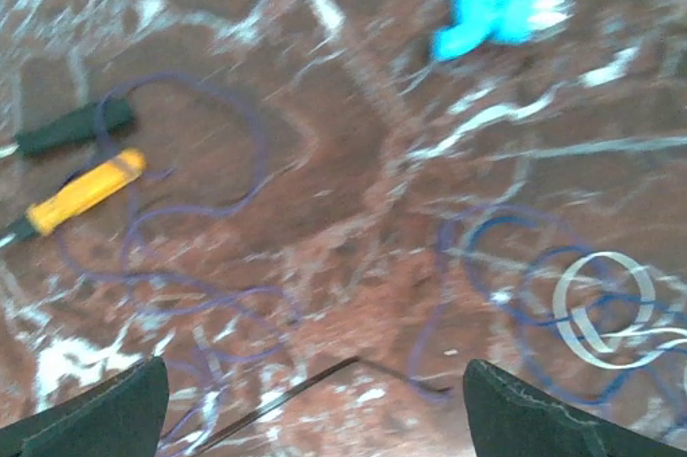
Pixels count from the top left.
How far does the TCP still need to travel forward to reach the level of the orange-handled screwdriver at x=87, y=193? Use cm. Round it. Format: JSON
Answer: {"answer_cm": 17}
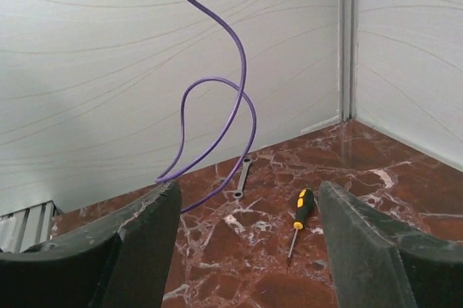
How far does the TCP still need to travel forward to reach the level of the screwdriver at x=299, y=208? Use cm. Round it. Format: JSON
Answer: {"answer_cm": 19}
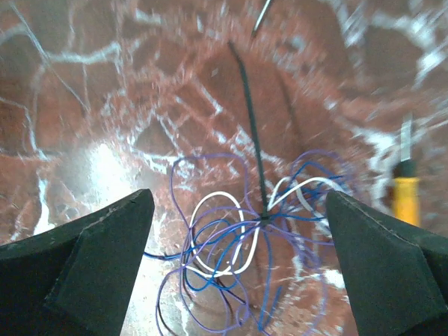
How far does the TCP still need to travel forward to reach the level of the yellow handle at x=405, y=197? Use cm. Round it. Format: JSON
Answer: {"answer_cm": 6}
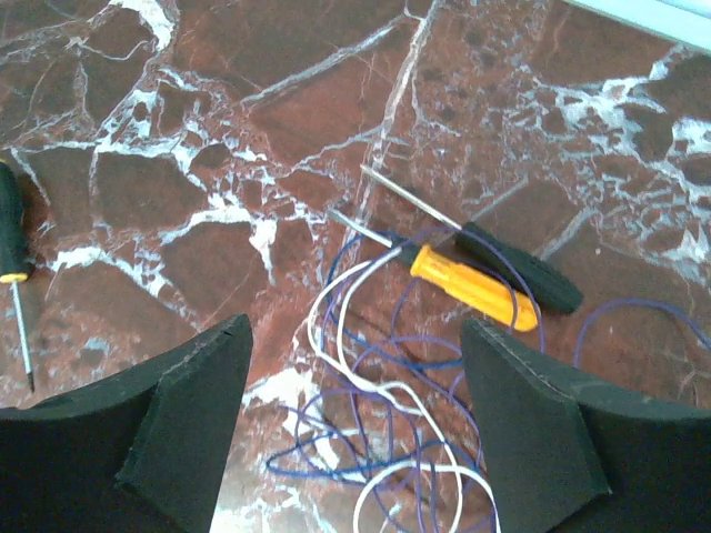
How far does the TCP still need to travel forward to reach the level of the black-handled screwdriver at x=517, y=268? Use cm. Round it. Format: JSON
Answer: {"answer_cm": 7}
